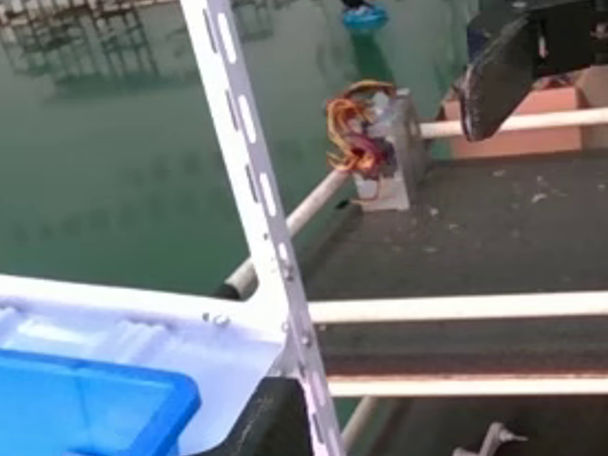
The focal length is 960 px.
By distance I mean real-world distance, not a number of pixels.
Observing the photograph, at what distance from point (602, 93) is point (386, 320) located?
2.799 ft

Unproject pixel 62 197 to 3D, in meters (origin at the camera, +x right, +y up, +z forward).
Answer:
(-0.959, 0.108, 4.424)

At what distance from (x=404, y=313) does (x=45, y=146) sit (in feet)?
12.944

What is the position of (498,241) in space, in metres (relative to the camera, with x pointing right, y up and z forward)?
(0.285, -0.017, 1.408)

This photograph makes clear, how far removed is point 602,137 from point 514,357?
2.448ft

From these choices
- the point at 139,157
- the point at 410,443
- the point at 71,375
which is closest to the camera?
the point at 71,375

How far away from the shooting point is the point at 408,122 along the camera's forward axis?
164.8cm

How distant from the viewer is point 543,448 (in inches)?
59.91

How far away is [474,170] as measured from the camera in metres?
1.707

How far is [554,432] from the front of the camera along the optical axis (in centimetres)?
154.6

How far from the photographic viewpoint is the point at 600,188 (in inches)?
59.29

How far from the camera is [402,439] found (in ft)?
5.383

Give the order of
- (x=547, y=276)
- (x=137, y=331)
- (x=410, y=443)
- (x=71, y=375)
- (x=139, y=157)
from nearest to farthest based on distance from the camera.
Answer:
1. (x=71, y=375)
2. (x=137, y=331)
3. (x=547, y=276)
4. (x=410, y=443)
5. (x=139, y=157)

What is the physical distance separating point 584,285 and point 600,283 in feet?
0.068

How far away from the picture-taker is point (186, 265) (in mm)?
3811

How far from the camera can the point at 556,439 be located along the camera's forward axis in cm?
152.9

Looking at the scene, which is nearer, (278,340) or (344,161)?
(278,340)

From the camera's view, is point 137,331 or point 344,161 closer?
point 137,331

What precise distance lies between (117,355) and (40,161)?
4216 mm

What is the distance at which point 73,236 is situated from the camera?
4.110m

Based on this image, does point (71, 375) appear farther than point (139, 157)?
No

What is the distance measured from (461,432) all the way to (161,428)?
1170 millimetres

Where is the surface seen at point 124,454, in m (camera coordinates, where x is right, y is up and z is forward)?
(-0.097, -0.127, 0.562)
